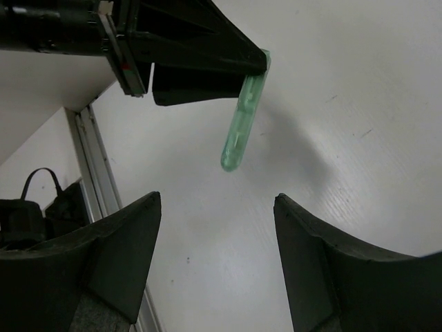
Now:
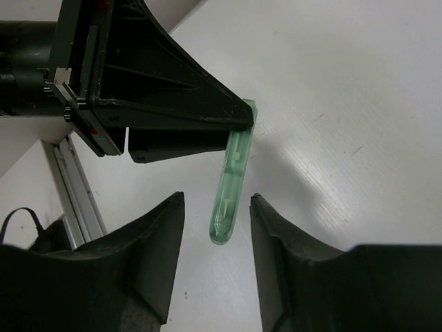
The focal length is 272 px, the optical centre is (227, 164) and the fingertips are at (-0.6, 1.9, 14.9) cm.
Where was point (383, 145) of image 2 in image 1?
[393, 130]
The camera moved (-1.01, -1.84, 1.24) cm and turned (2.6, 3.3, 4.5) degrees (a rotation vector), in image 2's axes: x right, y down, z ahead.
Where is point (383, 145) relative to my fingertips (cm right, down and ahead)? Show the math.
In image 1: (393, 130)
Lens distortion: small
Corrected for the turn = (393, 130) rotated by (-2.6, -3.3, -4.5) degrees = (369, 132)
Disparity in x = 369 − 383 = -14 px
Pixels from centre = 369 − 227 = 142 px
Depth = (focal length × move right − pixels from centre × move ahead) / disparity = (272 × (-1.01) − 142 × 1.24) / (-14) = (-274.72 − 176.08) / (-14) = -450.8 / (-14) = 32.2 cm
Right of the camera ≈ 18.7 cm
Down from the camera ≈ -2.2 cm
Offset = (right, down, depth) − fingertips = (18.7, -2.2, 32.2) − (-0.6, 1.9, 14.9) = (19.3, -4.1, 17.3) cm
Between the fingers? no
